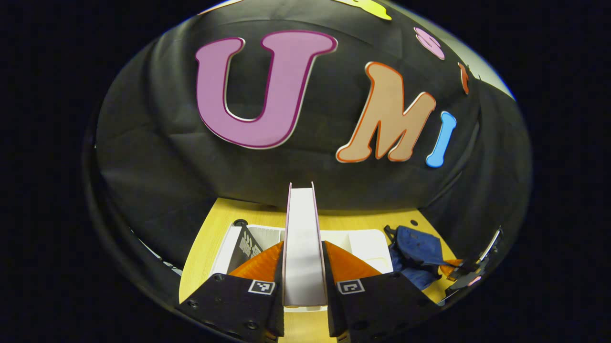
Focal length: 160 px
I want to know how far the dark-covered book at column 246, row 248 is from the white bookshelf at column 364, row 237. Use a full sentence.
The dark-covered book at column 246, row 248 and the white bookshelf at column 364, row 237 sit about 273 millimeters from each other.
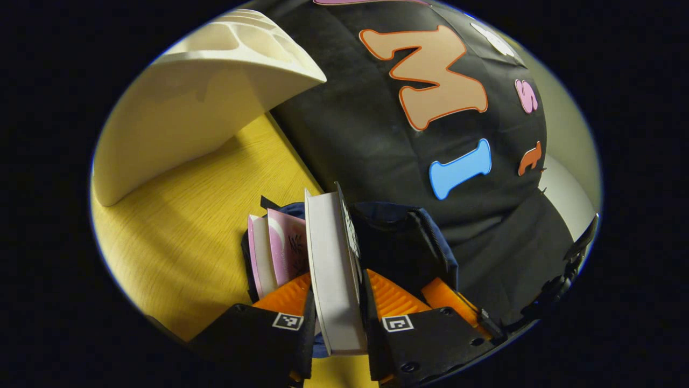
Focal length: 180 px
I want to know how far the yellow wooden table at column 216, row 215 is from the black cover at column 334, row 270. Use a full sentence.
The yellow wooden table at column 216, row 215 and the black cover at column 334, row 270 sit about 162 millimeters from each other.
